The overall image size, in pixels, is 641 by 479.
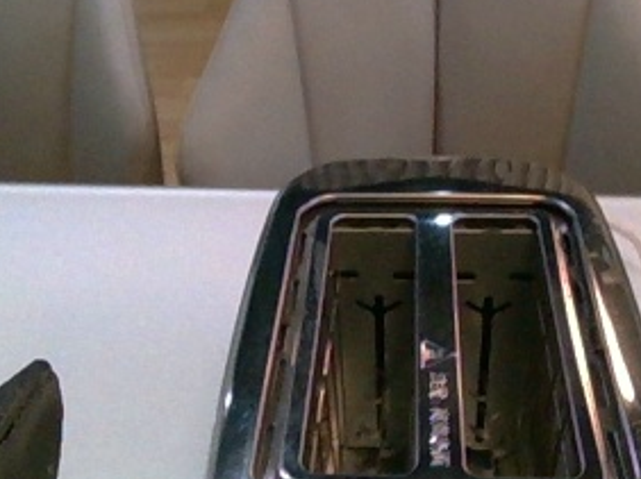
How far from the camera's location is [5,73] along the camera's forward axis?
95.5 centimetres

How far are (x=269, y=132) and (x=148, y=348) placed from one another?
0.29 meters

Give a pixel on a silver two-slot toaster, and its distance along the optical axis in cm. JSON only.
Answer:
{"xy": [446, 437], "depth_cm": 28.8}

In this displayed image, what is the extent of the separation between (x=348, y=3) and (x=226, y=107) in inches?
6.28

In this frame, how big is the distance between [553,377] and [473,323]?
0.09m

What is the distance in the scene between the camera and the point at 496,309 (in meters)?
0.41

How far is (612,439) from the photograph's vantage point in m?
0.29

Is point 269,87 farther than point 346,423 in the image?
Yes

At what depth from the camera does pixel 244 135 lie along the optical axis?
0.82m

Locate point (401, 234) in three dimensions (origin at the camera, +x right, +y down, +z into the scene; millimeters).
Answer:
(35, -2, 392)

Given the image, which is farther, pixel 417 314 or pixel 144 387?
pixel 144 387

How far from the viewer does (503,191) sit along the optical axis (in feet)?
1.31

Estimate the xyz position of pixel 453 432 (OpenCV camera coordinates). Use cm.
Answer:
(4.2, 6.1, 28.9)

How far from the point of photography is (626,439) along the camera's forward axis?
0.29 meters

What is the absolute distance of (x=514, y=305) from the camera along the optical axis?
0.41m

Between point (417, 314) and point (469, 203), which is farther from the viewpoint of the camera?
point (469, 203)

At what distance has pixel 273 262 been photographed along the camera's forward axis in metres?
0.37

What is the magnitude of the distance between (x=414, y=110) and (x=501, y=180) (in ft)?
1.64
